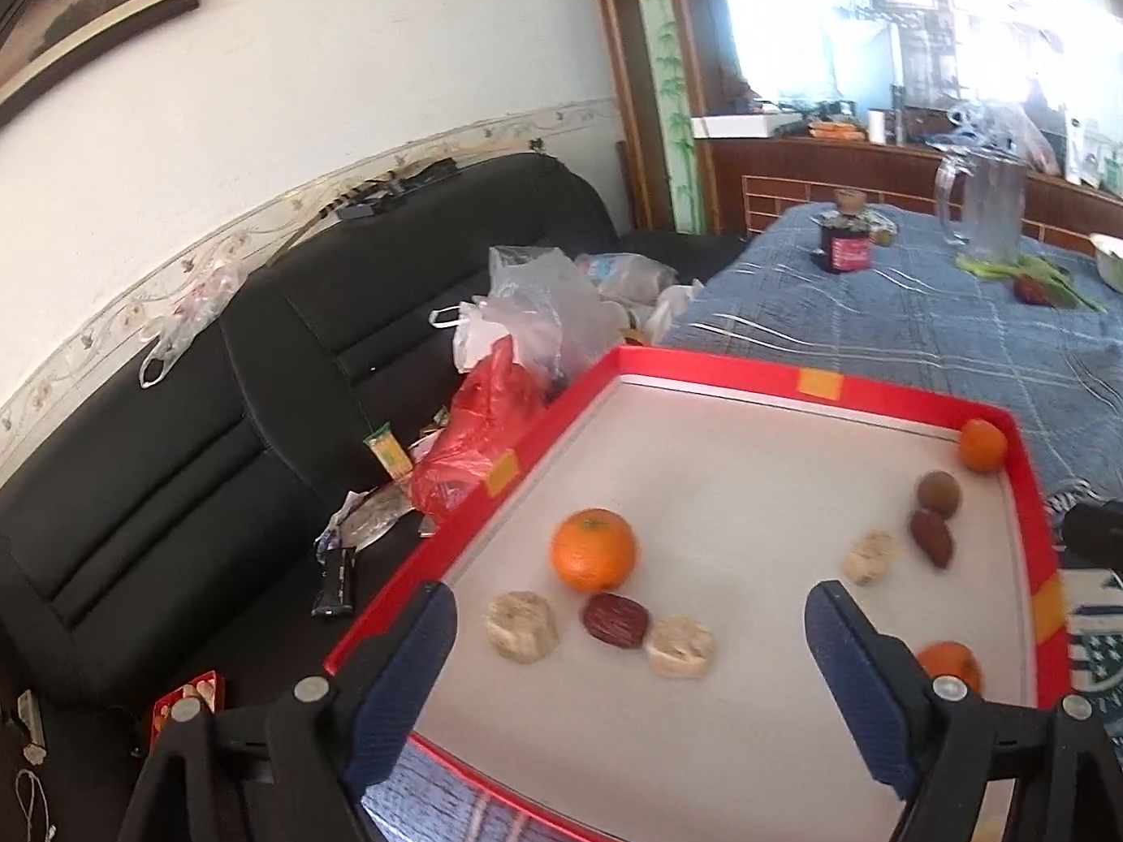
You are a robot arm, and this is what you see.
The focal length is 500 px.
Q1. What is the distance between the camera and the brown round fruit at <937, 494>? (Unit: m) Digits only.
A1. 0.202

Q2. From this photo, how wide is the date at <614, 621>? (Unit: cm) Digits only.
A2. 2.5

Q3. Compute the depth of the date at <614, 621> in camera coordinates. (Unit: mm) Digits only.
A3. 173

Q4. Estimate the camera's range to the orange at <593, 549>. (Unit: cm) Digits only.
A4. 18.5

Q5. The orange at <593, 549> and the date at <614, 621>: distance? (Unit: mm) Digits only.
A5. 28

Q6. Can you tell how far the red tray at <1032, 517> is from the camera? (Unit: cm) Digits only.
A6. 17.9

